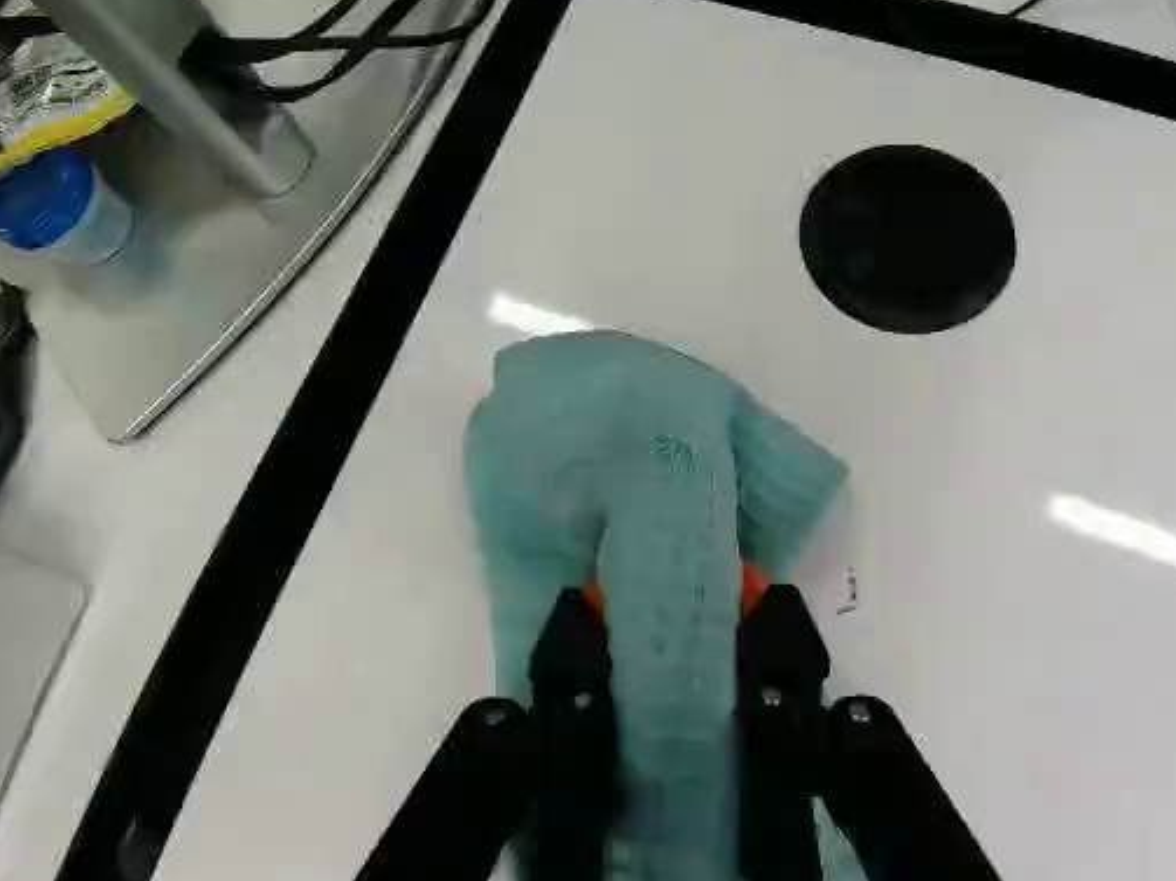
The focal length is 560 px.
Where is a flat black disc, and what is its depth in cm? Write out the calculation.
Position in the image: (905, 241)
Endpoints: (800, 239), (1015, 239)
Size in pixels = 1015 − 800 = 215 px
Real size ≈ 9.0 cm
Depth = focal length × real size / size in pixels = 560 × 9.0 / 215 = 23.4 cm
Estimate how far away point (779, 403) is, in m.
0.222
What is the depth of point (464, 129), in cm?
31.5
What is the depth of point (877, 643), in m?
0.200
